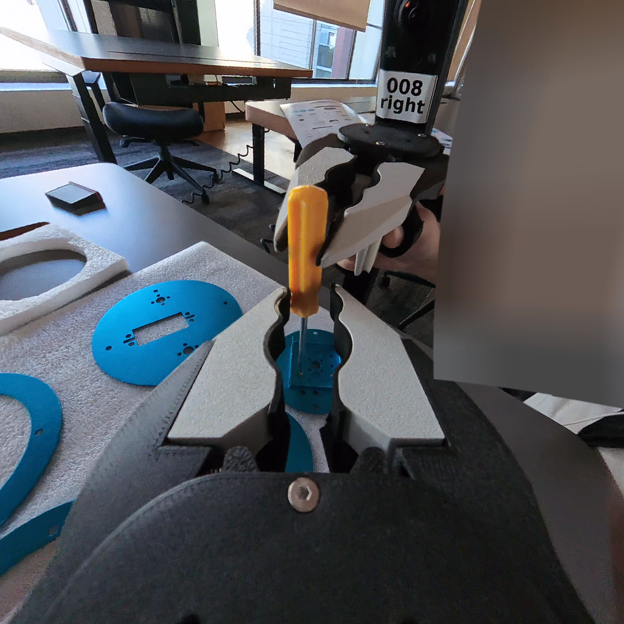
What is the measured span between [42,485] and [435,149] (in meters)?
0.31

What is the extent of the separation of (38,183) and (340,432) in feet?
1.85

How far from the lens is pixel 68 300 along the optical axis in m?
0.24

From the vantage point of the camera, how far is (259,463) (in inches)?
6.63

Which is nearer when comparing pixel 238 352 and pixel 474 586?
pixel 474 586

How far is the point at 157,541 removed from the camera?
4.4cm

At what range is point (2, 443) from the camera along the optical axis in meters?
0.16

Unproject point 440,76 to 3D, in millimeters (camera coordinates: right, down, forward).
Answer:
(82, -150, 167)

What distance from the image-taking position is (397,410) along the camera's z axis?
0.07 meters

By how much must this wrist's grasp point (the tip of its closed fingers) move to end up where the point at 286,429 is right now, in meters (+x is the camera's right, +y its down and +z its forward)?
(-0.017, 0.097, 0.032)

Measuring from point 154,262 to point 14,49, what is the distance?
3481 mm

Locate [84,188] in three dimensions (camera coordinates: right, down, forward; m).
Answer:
(-0.319, -0.174, 0.367)

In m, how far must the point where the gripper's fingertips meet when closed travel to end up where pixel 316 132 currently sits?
0.49

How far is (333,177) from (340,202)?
0.03 meters

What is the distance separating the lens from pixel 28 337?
209 millimetres

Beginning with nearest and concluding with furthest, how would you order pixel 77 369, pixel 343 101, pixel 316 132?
pixel 77 369
pixel 316 132
pixel 343 101

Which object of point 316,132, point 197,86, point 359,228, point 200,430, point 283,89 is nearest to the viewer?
point 200,430

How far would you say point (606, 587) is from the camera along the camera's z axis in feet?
0.49

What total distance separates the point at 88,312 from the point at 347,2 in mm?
6117

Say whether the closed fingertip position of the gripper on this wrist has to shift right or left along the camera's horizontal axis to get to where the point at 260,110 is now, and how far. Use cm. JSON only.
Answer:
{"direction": "left", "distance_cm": 11.4}

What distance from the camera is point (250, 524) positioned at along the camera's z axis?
0.152 ft

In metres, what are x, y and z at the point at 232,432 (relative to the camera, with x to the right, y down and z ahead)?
(-0.020, 0.030, 0.065)

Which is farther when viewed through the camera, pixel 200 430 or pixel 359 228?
pixel 359 228

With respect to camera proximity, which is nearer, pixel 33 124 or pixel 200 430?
pixel 200 430

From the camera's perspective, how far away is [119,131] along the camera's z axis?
1.44 meters

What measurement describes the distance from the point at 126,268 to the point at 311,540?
32.1cm

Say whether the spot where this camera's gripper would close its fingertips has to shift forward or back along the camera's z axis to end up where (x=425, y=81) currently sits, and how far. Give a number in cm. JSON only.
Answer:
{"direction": "forward", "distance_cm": 1.9}
